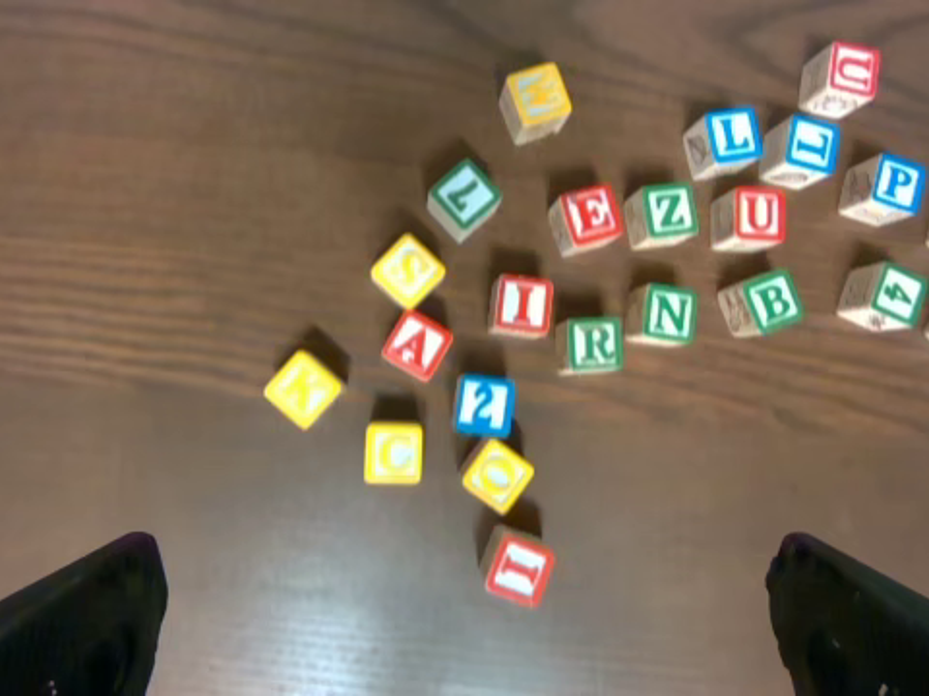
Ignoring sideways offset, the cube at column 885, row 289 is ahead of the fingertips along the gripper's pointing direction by 27.1 cm.
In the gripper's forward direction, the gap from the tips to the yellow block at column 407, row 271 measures 25.1 cm.
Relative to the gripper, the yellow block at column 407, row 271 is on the left.
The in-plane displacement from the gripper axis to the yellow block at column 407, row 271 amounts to 2.9 cm left and 4.0 cm down.
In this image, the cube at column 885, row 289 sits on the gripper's right.
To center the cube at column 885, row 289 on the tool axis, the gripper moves 24.7 cm right and 5.6 cm down.
